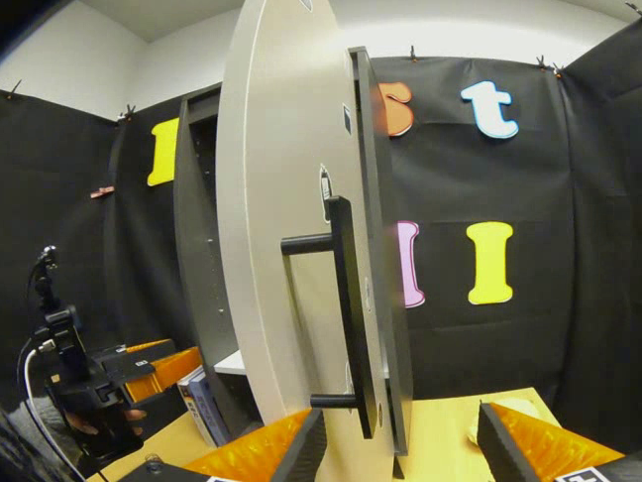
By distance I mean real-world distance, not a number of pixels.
Pixel [263, 406] lies at a distance from pixel [210, 309] of about 51.5 centimeters.
In camera coordinates, pixel [520, 334] has a depth of 85.9 centimeters.
Pixel [566, 469] sits 5.1 centimeters from the camera.
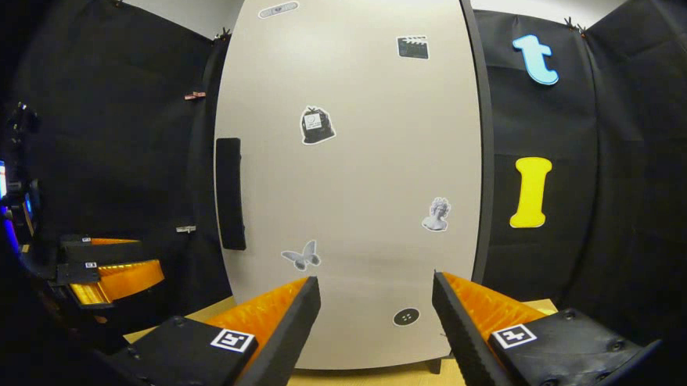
Pixel [350, 58] lies at a distance from pixel [520, 230] of about 85.4 centimeters.
In camera coordinates, pixel [520, 230] has a depth of 73.3 centimeters.
Pixel [497, 198] sits 75.0 centimeters from the camera.
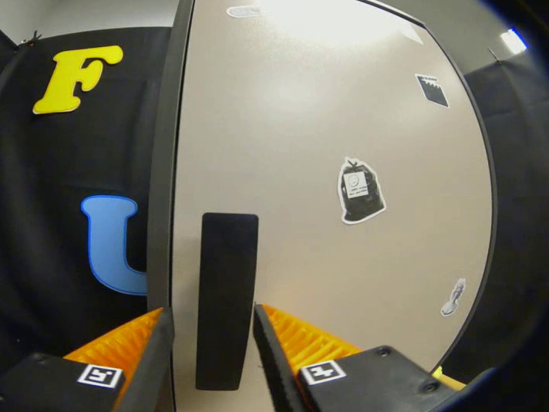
Pixel [285, 170] lies at a distance from pixel [301, 24] of about 17.3 centimeters.
In camera coordinates, pixel [301, 24] has a depth of 17.9 centimeters.
Pixel [208, 335] sits 12.1 centimeters from the camera.
